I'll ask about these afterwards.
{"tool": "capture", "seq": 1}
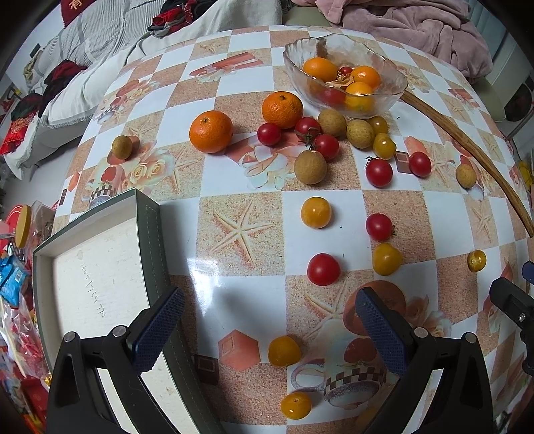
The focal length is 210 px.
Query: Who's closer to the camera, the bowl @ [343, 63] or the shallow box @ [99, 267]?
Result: the shallow box
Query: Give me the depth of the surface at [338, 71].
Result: 169 mm
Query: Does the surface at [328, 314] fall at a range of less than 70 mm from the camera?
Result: no
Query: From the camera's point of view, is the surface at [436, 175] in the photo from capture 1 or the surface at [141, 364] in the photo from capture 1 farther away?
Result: the surface at [436, 175] in the photo from capture 1
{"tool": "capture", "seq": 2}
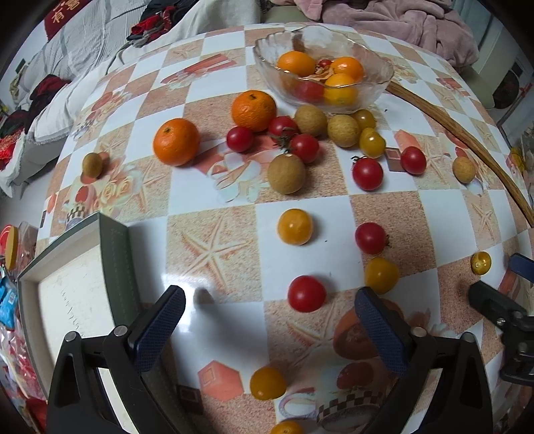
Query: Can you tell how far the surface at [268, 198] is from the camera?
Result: 140 mm
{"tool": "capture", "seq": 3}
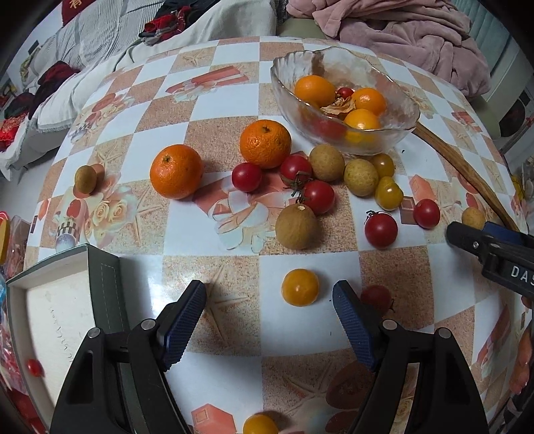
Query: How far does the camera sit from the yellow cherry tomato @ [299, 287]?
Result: 106 mm
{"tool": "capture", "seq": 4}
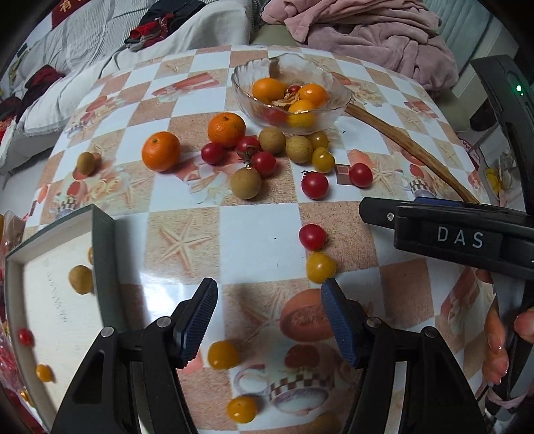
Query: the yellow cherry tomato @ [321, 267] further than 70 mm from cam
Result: yes
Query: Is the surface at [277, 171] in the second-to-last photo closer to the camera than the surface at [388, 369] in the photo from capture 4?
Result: no
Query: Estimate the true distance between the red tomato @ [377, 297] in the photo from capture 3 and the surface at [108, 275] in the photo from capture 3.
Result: 173 mm
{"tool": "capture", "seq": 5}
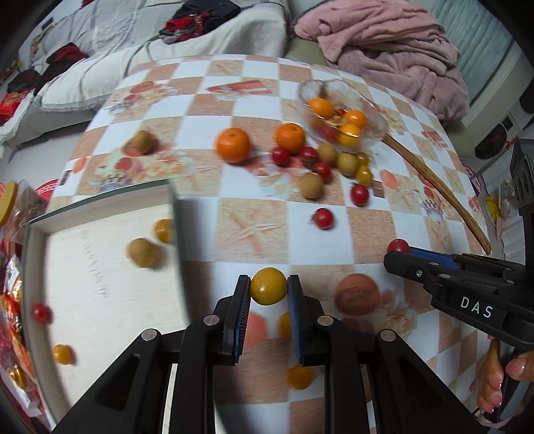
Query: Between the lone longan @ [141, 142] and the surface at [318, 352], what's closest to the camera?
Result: the surface at [318, 352]
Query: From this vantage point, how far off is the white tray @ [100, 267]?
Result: 146 mm
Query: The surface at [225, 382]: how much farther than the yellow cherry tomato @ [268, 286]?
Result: 25 mm
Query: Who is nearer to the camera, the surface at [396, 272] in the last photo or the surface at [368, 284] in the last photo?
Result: the surface at [396, 272] in the last photo
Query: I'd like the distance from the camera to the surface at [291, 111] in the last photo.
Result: 263 mm
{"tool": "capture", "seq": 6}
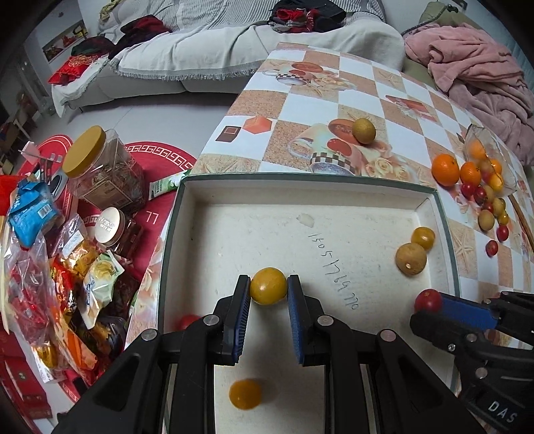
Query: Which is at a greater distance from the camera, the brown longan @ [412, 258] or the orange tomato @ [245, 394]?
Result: the brown longan
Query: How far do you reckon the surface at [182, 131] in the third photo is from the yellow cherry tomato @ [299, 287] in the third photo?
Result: 167 mm
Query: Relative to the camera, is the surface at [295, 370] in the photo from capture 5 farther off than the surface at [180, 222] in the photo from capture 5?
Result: no
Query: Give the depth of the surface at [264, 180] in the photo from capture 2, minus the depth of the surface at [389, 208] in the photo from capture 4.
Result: 30 mm
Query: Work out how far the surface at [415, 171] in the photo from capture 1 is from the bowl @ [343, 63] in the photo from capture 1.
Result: 168 mm
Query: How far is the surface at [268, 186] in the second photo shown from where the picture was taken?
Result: 142 mm
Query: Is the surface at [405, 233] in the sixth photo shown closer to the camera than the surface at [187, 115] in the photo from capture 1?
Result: yes
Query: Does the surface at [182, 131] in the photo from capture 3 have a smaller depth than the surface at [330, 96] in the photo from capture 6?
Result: yes
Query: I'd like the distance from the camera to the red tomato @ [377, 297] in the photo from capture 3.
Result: 104 mm
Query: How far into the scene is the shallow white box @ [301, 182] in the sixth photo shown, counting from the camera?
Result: 140 mm
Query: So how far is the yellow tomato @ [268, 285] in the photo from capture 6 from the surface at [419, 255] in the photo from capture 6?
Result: 113 mm
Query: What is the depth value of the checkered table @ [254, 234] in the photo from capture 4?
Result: 163 mm
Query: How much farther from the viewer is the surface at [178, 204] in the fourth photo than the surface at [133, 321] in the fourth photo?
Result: 39 mm
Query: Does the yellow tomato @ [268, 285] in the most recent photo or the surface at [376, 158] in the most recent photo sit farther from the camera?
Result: the surface at [376, 158] in the most recent photo
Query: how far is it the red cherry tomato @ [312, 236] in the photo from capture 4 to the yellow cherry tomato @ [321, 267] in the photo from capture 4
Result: 24 mm
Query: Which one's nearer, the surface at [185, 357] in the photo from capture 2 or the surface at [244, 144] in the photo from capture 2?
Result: the surface at [185, 357] in the photo from capture 2
